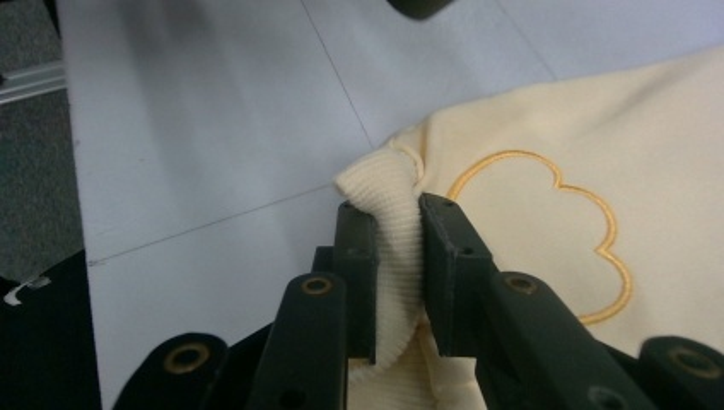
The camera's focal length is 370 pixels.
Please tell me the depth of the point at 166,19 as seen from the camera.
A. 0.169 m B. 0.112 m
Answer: A. 0.169 m
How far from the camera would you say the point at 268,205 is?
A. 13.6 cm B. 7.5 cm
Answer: A. 13.6 cm
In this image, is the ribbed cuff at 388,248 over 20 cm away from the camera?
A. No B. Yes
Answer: A. No
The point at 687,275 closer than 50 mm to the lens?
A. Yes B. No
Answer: B. No
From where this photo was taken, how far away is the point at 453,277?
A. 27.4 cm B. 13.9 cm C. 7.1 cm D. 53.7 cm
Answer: C. 7.1 cm
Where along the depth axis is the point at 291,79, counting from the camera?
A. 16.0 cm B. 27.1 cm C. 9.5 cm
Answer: A. 16.0 cm
